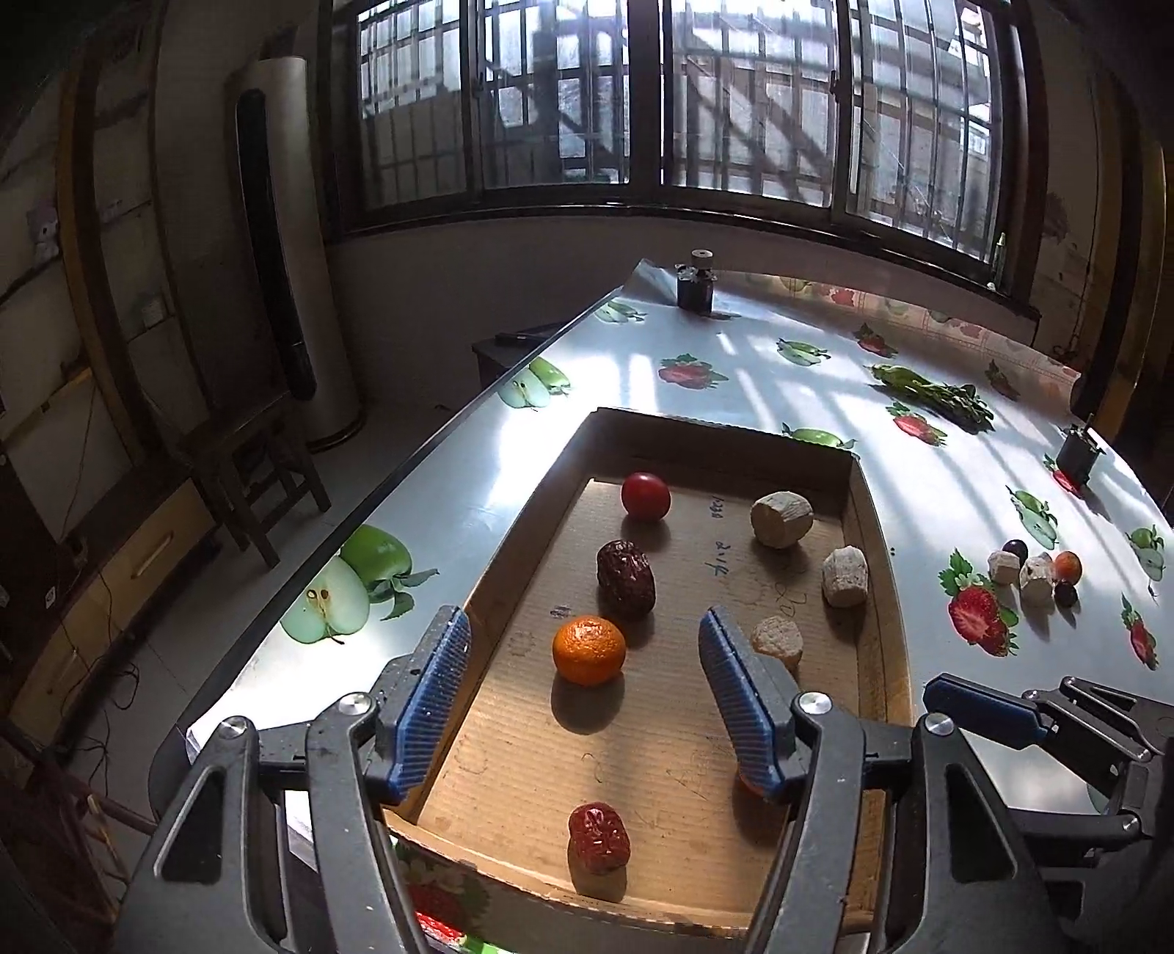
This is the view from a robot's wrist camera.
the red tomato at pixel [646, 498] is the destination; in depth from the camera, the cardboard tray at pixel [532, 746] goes farther
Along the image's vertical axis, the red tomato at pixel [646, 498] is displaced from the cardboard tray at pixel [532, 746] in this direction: up.
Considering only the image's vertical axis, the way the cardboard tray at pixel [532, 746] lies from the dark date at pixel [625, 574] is down.
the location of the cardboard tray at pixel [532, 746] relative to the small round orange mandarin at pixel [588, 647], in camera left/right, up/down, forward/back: 25 millimeters to the left, 46 millimeters down and 13 millimeters back
